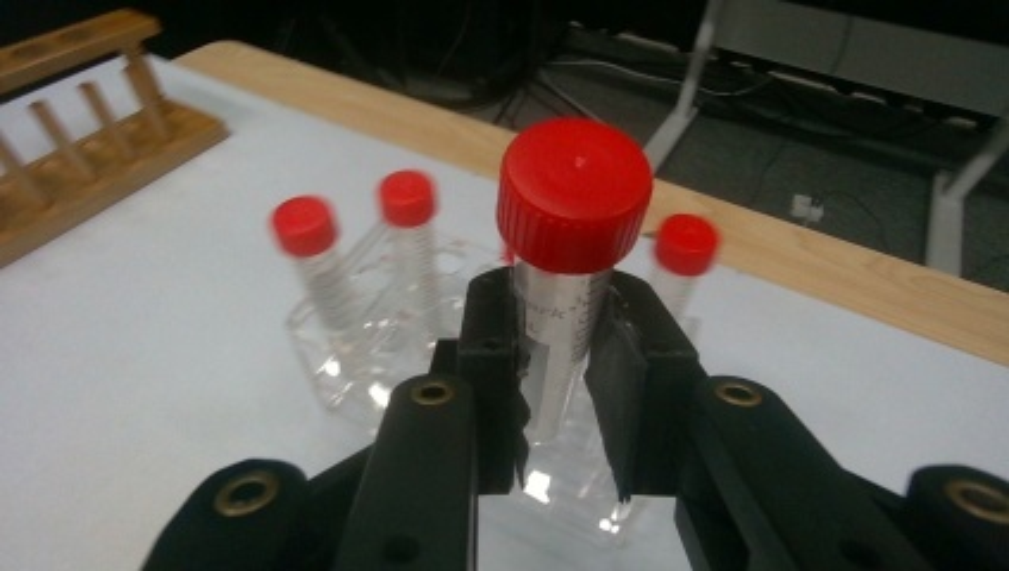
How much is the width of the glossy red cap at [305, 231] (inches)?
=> 0.7 in
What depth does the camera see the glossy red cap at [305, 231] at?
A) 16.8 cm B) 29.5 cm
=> A
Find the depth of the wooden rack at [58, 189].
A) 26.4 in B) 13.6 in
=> B
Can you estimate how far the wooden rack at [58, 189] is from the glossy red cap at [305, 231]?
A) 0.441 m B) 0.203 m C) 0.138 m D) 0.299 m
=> D
